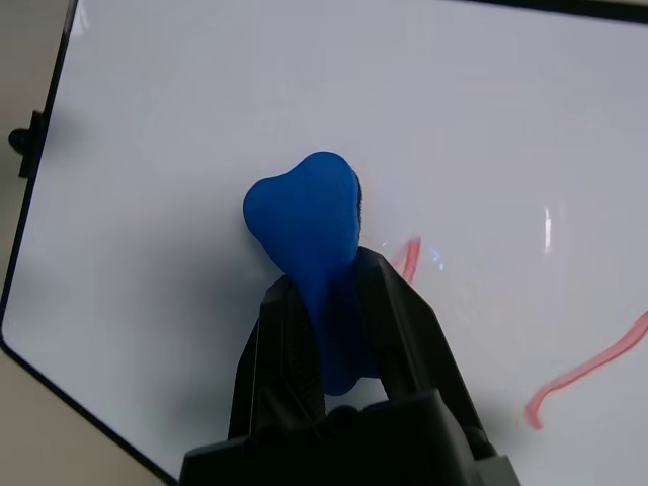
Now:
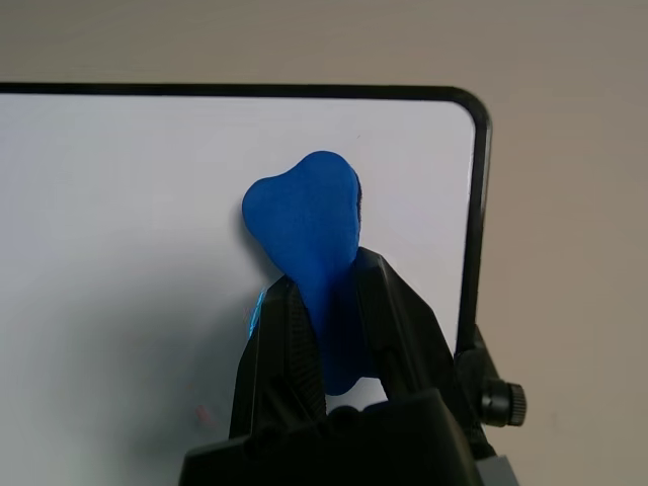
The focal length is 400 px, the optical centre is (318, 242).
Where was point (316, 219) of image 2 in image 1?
moved
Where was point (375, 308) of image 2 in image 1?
on the gripper
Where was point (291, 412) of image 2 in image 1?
on the gripper
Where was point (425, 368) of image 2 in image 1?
on the gripper
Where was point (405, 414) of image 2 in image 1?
on the gripper
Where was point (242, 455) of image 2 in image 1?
on the gripper
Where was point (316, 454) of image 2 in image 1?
on the gripper
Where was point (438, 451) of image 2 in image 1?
on the gripper
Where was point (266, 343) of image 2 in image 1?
on the gripper
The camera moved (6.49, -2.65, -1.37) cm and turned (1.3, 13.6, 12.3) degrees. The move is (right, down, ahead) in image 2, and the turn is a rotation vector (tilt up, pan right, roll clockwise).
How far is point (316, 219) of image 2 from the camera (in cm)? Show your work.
In image 1: it moved, so can't triangulate
Estimated depth ≈ 12.9 cm
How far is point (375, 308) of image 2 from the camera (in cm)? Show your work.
In image 1: it moves with the camera, so can't triangulate
Estimated depth ≈ 9.7 cm
